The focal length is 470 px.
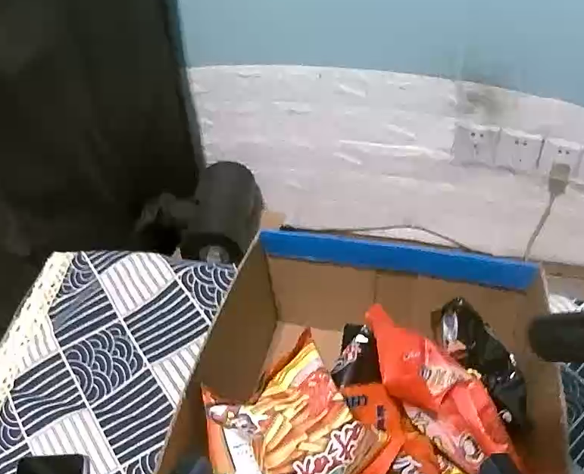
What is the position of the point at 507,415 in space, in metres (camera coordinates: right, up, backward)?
(0.140, -0.112, -0.262)

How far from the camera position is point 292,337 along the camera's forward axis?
1.393 ft

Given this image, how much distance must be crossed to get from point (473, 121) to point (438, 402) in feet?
2.231

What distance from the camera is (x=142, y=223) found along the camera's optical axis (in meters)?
0.787

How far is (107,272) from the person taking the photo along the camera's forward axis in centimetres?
49.7

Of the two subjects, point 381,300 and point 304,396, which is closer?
point 304,396

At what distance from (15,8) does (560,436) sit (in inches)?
25.35

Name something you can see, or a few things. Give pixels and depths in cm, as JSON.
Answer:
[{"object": "cardboard box", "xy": [554, 433], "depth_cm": 22.3}]

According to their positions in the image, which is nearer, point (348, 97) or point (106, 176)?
point (106, 176)

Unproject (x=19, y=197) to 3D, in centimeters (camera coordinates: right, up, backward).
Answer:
(-33.6, 6.5, -50.5)

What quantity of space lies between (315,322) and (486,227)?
2.129ft

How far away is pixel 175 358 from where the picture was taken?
41.9 cm

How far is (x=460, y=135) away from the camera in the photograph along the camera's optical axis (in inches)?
32.17

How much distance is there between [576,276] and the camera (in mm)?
926

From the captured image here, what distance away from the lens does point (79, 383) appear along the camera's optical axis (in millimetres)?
406

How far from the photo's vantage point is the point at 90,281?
1.607ft

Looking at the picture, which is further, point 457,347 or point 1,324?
point 1,324

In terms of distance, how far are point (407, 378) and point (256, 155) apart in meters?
0.761
